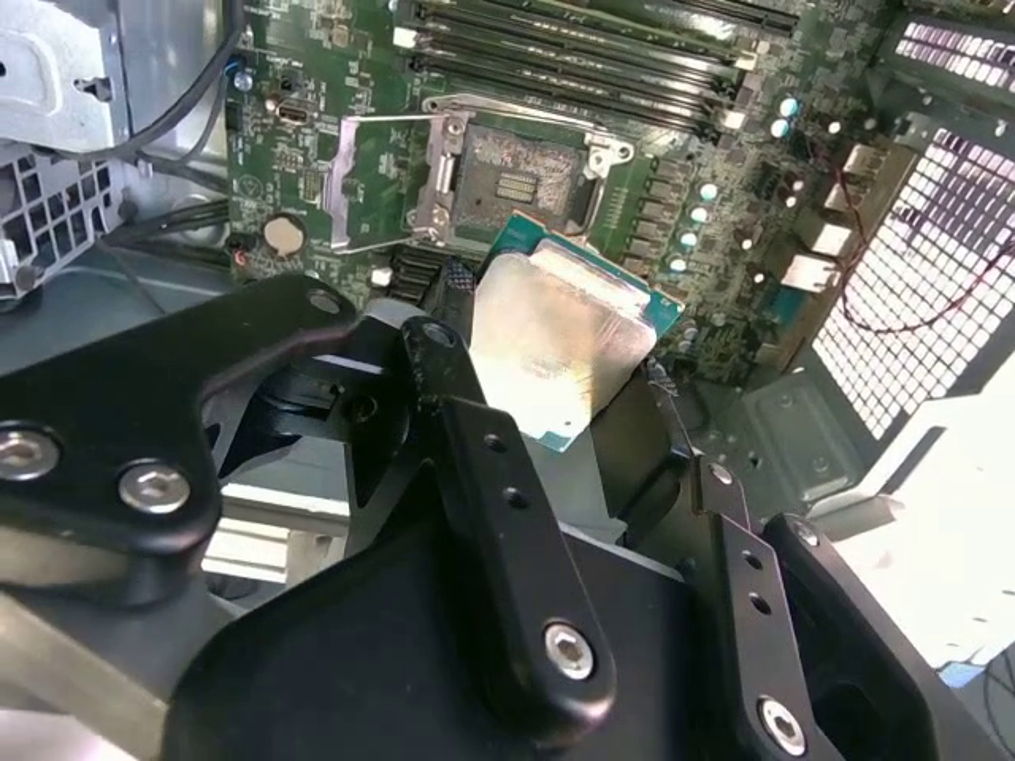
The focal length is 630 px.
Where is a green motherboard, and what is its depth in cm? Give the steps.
Position in the image: (654, 127)
Edges: (232, 191), (819, 191)
Apparent size = 819 - 232 = 587 px
Physical size ≈ 29.3 cm
Distance = focal length · physical size / apparent size = 630 · 29.3 / 587 = 31.4 cm
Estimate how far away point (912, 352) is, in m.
0.251
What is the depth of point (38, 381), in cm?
6.4
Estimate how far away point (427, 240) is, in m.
0.332
